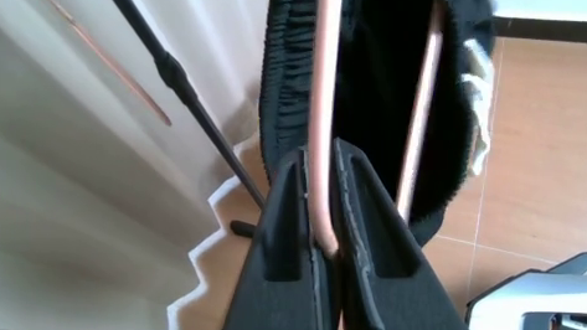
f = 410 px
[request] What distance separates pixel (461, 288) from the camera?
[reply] 113.2 centimetres
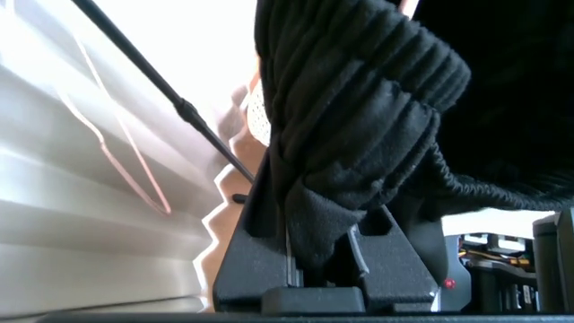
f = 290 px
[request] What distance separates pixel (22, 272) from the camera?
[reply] 57.3 centimetres
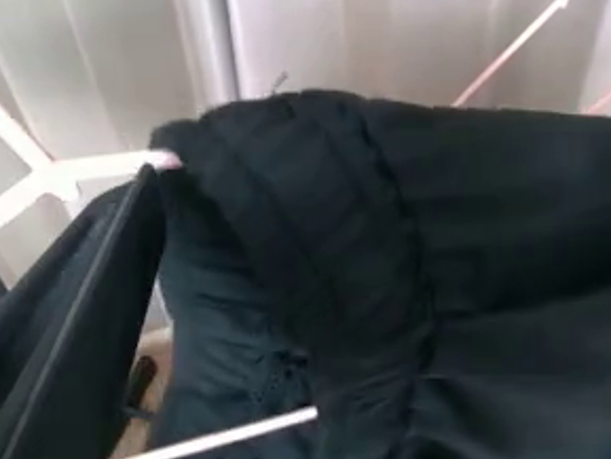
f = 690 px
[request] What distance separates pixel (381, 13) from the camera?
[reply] 69.6 centimetres
